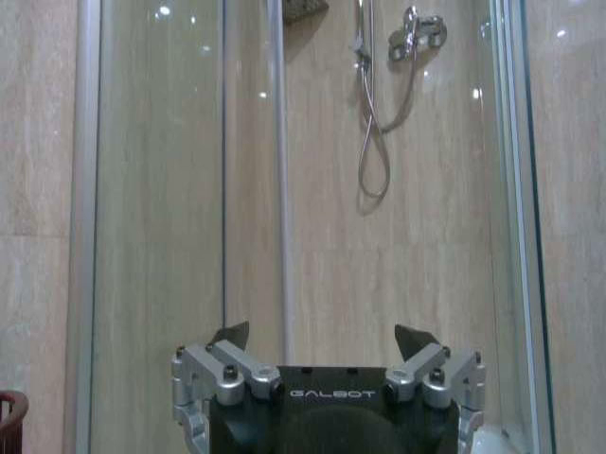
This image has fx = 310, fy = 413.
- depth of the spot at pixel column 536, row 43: 1.041 metres
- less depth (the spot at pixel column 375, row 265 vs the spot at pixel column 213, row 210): The spot at pixel column 213, row 210
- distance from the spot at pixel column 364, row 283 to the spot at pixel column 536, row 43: 0.856 metres
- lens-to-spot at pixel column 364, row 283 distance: 1.224 metres
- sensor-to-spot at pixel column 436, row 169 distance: 1.160 metres
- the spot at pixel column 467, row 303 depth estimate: 1.073 metres
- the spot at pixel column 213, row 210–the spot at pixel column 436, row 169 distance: 0.918 metres
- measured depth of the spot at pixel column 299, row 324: 1.290 metres
